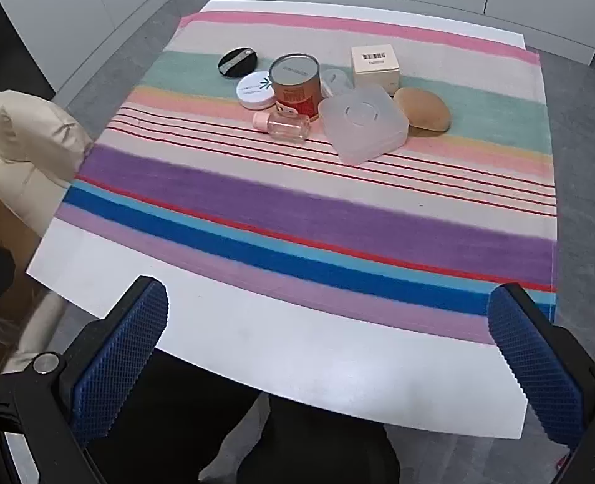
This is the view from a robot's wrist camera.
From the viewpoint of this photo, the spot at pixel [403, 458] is 0.68 meters away.
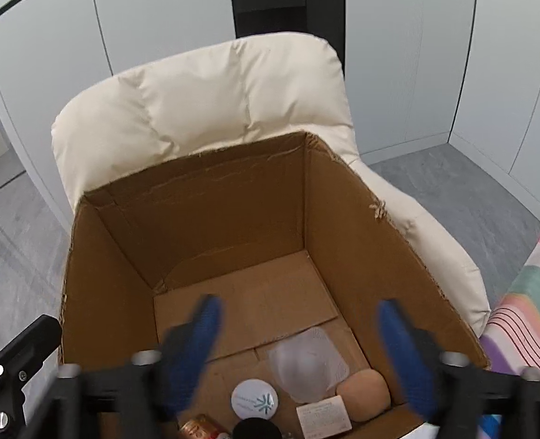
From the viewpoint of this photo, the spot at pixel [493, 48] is 0.84 meters away.
